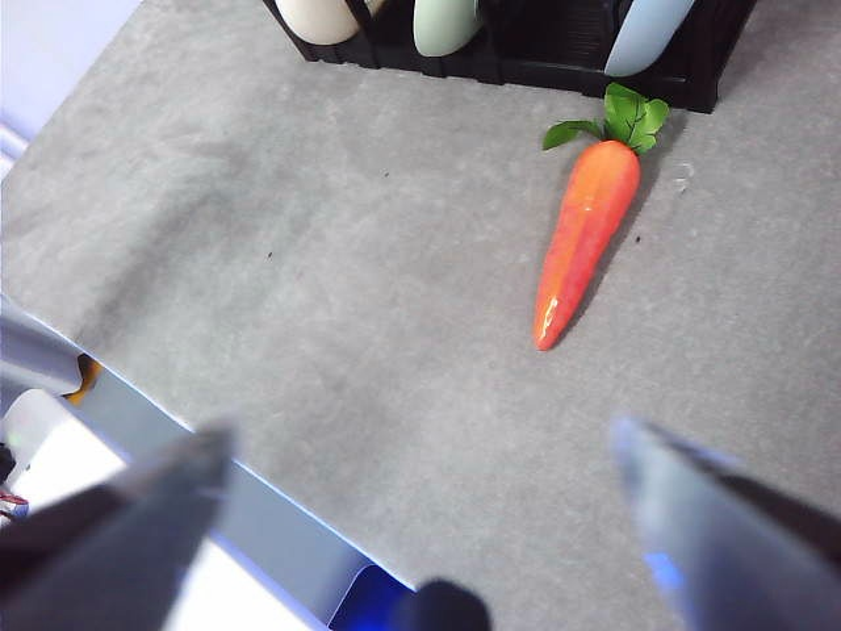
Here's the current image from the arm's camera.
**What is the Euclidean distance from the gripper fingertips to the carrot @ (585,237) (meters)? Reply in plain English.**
The distance separating the carrot @ (585,237) from the fingertips is 0.268 m.

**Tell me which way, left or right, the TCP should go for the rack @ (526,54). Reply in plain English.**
To grasp the rack @ (526,54), the jaws have to slide right.

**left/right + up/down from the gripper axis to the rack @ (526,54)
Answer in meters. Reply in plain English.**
The sideways and vertical offset from the gripper's axis to the rack @ (526,54) is 0.076 m to the right and 0.093 m up.

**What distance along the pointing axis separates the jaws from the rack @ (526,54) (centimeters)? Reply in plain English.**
Moving straight along its axis, the tool tip reaches the level of the rack @ (526,54) after 39.8 cm.

